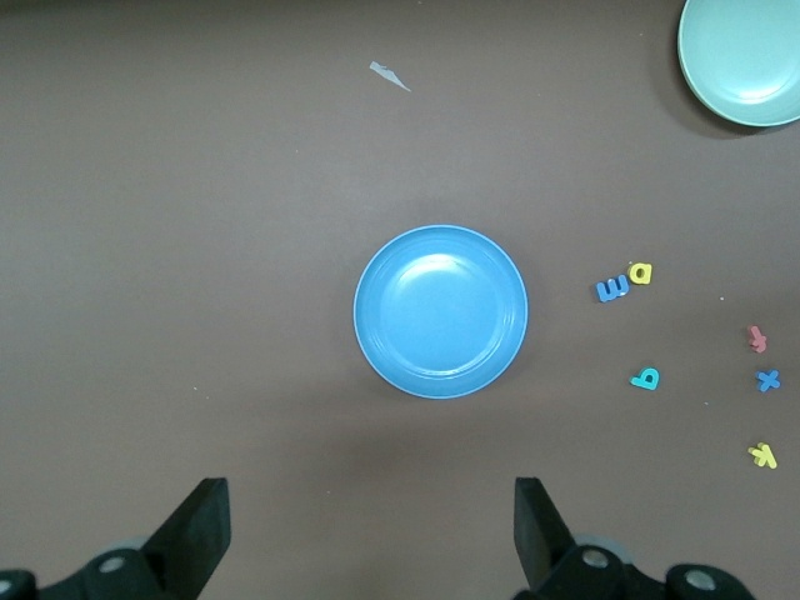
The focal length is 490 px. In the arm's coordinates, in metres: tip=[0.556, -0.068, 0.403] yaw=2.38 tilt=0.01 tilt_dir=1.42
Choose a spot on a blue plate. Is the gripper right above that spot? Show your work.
Blue plate: pixel (440, 306)
Spot straight below the gripper: (393, 324)
Error right in the picture ≈ 0.056 m
Error up in the picture ≈ 0.020 m
Picture right, in the arm's axes = (cos(yaw), sin(yaw)) = (cos(2.38), sin(2.38)) = (-0.724, 0.690)
Picture up, in the arm's axes = (-sin(yaw), cos(yaw)) = (-0.690, -0.724)
Move = error right × picture right + error up × picture up = 0.056 × (-0.724, 0.690) + 0.020 × (-0.690, -0.724) = (-0.054, 0.024) m
Goal = tip + move = (0.556, -0.068) + (-0.054, 0.024) = (0.502, -0.044) m
Length of the move = √((-0.054)² + 0.024²) = 0.059 m
Lined up (within 0.02 m)? 0.059 ≥ 0.02, so no
